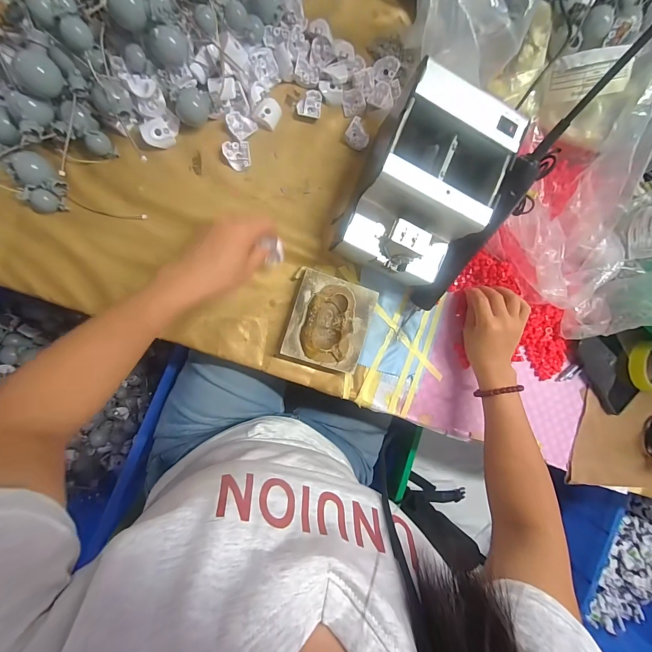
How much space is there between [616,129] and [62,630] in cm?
68.0

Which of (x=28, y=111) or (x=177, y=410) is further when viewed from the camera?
(x=177, y=410)

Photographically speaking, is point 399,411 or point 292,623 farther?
point 399,411

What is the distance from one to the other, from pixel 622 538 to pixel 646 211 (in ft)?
3.407

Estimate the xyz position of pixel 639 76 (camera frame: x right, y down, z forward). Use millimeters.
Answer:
(388, -310, 389)

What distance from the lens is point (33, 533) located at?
18.9cm

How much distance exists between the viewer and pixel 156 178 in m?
0.395

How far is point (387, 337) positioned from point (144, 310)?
12.10 inches

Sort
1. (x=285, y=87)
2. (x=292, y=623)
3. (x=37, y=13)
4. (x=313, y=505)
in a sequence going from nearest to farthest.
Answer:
(x=292, y=623) < (x=313, y=505) < (x=37, y=13) < (x=285, y=87)

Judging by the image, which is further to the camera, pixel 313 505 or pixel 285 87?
pixel 285 87

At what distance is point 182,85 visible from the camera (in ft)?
1.222

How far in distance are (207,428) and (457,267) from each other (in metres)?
0.411

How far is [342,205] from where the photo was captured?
43.7 centimetres

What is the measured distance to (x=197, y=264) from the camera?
29.7 cm

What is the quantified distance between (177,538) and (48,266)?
1.167 ft

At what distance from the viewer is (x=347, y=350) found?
43.0 cm

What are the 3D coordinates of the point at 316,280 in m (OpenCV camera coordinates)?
(-0.011, -0.059, 0.416)

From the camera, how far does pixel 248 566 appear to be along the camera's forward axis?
195 millimetres

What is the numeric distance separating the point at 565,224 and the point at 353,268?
31.3 cm

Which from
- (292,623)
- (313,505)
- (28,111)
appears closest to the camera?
(292,623)

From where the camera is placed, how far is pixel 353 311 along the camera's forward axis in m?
0.427

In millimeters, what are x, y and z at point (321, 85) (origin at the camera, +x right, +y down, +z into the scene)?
(-6, -318, 420)

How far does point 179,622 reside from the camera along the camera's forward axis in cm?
16.3
